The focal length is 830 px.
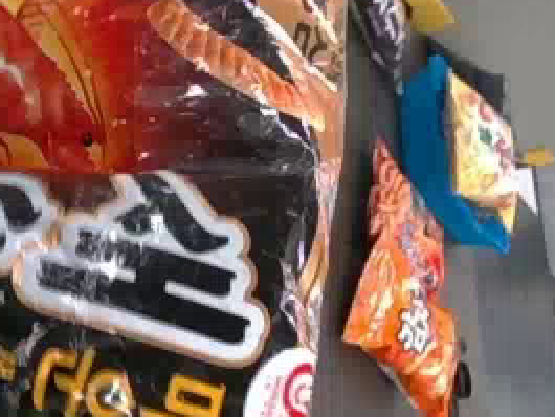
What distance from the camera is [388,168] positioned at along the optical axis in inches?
43.71

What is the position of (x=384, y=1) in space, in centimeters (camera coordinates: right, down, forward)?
(15.1, -29.7, 120.5)

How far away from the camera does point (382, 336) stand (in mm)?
963

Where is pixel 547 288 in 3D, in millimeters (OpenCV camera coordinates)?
(1762, 527, 5529)

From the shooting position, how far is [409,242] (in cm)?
109.1

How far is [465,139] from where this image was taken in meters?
1.220

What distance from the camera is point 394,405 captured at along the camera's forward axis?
105.6 cm

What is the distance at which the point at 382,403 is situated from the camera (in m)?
1.026

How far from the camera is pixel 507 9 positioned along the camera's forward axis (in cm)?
150.5

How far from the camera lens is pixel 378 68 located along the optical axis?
4.137 ft

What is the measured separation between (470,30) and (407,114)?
1.193 feet

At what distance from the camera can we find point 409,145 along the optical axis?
1265 millimetres

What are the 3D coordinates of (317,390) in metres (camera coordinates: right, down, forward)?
(0.042, 0.199, 0.900)
